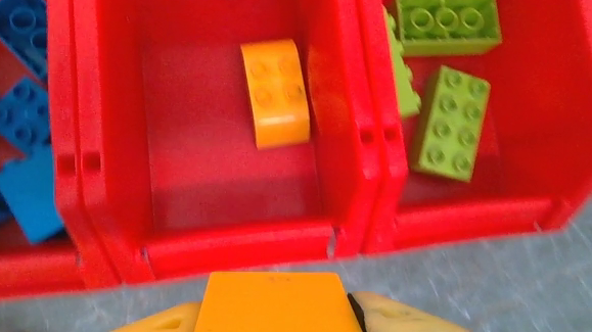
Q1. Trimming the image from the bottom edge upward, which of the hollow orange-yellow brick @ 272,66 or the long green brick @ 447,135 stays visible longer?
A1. the hollow orange-yellow brick

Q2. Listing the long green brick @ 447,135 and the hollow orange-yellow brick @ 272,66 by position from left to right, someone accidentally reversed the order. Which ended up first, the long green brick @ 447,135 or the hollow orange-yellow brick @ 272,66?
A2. the long green brick

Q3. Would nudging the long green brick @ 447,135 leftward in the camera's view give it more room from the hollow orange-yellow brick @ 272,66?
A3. no

